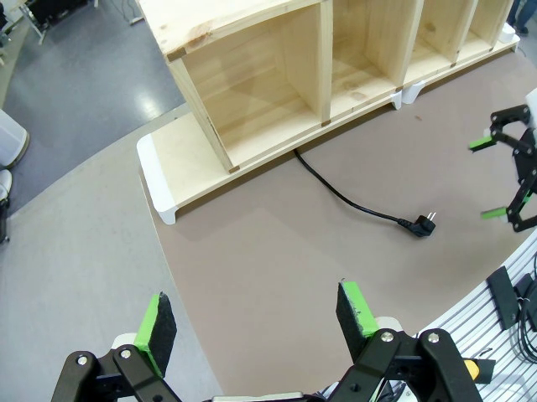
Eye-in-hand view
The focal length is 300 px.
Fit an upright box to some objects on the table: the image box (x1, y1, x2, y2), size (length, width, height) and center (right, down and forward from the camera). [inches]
black power plug cable: [294, 149, 435, 237]; [10.8, 2.2, 1.4]; [6.8, 0.2, 20.7] in

